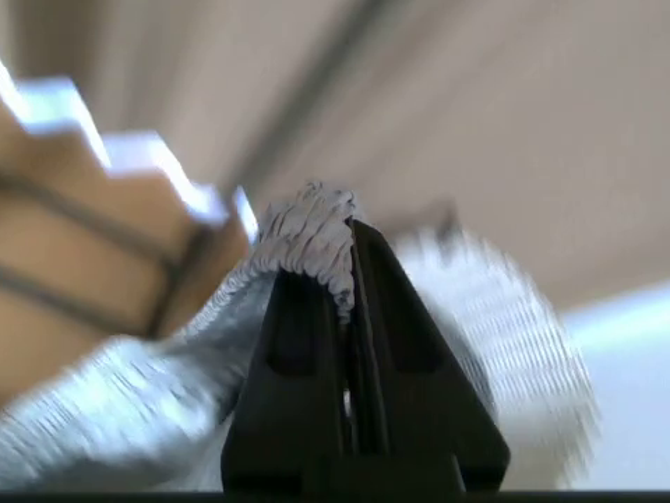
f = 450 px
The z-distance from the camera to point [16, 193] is 701 mm.
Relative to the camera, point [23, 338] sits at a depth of 633 mm.
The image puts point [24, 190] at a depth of 709 mm.
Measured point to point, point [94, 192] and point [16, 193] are 119 mm apart.
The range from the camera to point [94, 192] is 770 mm.
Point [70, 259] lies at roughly 709 mm from the camera.
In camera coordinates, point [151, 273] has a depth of 772 mm.
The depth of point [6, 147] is 715 mm.
